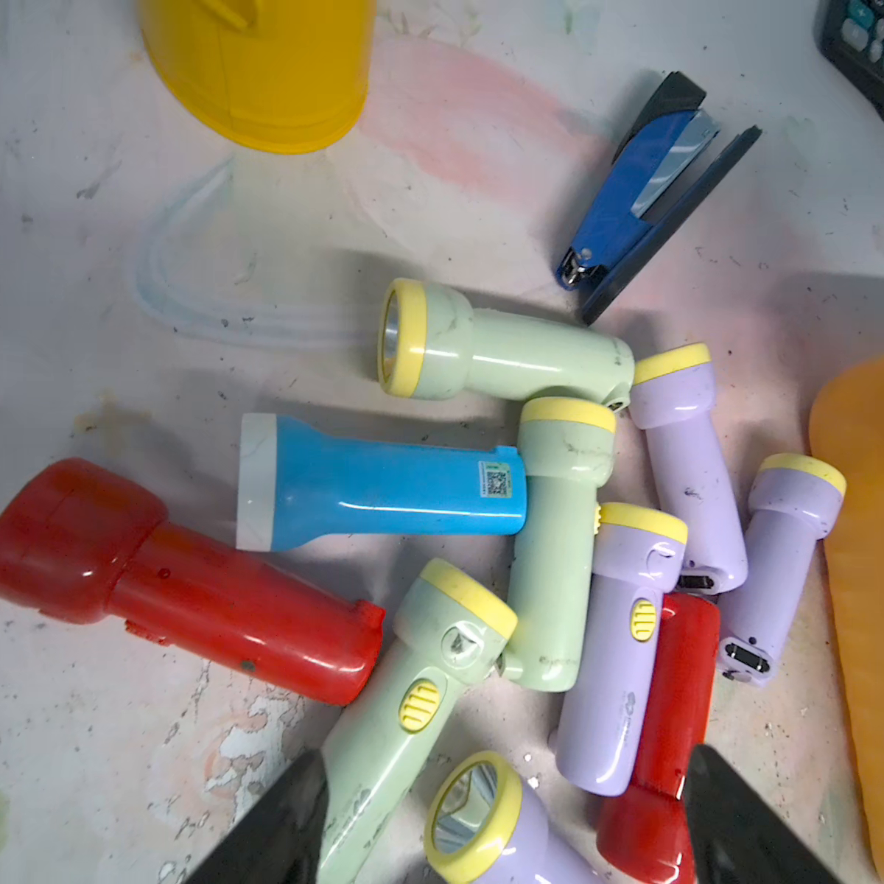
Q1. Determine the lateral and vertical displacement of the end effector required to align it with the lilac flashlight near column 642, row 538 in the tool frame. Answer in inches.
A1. right 2.5 inches and down 1.6 inches

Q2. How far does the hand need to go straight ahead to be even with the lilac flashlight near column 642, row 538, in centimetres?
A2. 12.7 centimetres

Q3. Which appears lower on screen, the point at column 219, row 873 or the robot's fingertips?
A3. the point at column 219, row 873

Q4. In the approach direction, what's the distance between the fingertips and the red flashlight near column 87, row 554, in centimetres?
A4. 6.5 centimetres

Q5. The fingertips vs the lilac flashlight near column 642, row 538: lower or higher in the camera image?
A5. lower

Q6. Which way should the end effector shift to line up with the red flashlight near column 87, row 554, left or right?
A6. left

